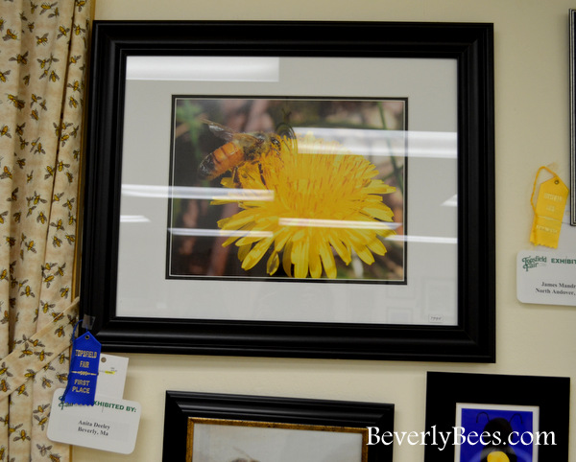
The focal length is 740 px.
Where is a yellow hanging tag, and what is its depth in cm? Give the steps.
Position in the image: (548, 210)
Edges: (544, 244), (552, 172)
Span in pixels = √((552 - 544)² + (244 - 172)²) = 72 px
Actual span ≈ 10.6 cm
Distance = focal length × actual span / span in pixels = 740 × 10.6 / 72 = 108.9 cm
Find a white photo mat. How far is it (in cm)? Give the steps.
Position in the image: (295, 295)
Edges: (122, 200), (456, 186)
Span in pixels = √((456 - 122)² + (200 - 186)²) = 334 px
Actual span ≈ 48.6 cm
Distance = focal length × actual span / span in pixels = 740 × 48.6 / 334 = 107.7 cm
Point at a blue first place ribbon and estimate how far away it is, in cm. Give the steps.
Position in the image: (83, 370)
Edges: (78, 404), (88, 332)
Span in pixels = √((88 - 78)² + (404 - 332)²) = 73 px
Actual span ≈ 10.4 cm
Distance = focal length × actual span / span in pixels = 740 × 10.4 / 73 = 105.4 cm
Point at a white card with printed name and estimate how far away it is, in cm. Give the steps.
Position in the image: (95, 424)
Edges: (49, 420), (137, 427)
Span in pixels = √((137 - 49)² + (427 - 420)²) = 88 px
Actual span ≈ 12.7 cm
Distance = focal length × actual span / span in pixels = 740 × 12.7 / 88 = 106.8 cm
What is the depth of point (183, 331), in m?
1.061
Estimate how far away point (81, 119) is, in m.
1.095
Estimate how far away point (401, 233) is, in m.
1.065
